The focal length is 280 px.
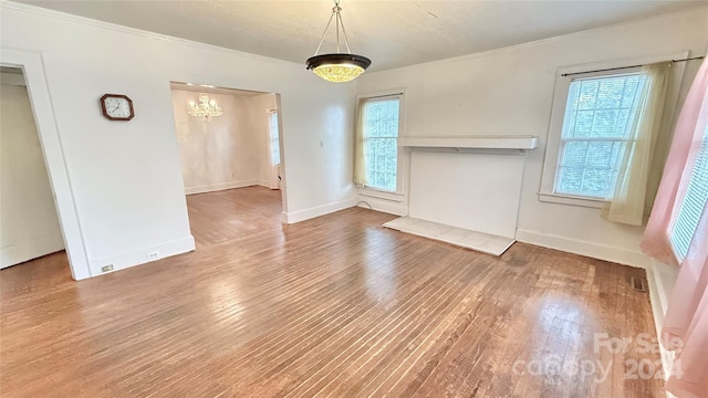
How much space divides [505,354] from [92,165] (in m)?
4.21

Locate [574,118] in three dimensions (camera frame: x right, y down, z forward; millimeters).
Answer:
(2694, -979, 3430)

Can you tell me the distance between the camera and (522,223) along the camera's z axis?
398cm

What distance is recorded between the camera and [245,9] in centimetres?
257

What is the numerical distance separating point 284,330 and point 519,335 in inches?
71.5

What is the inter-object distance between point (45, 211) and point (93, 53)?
2248 mm

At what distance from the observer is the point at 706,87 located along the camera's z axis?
1.98 m

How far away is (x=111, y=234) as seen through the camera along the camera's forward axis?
3178 millimetres

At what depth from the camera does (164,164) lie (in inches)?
136

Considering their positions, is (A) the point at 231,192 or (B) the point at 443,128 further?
(A) the point at 231,192

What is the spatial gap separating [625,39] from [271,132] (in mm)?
7214

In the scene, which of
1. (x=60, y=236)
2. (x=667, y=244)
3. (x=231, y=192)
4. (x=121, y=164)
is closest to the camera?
(x=667, y=244)

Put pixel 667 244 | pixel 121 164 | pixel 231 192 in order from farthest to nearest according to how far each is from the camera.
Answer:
pixel 231 192 > pixel 121 164 > pixel 667 244

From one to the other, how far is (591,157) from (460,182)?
5.27 ft

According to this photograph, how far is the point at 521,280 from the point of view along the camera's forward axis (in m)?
2.96

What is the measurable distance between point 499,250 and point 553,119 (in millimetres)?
1784

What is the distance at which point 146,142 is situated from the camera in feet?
10.8

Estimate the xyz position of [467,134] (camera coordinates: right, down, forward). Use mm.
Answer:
(1751, -999, 4340)

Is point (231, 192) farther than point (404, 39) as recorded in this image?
Yes

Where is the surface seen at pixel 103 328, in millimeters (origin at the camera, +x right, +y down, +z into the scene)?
(-2006, 1041, 2250)

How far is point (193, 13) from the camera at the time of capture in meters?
2.66

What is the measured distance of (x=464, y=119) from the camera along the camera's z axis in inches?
171

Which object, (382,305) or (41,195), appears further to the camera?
(41,195)
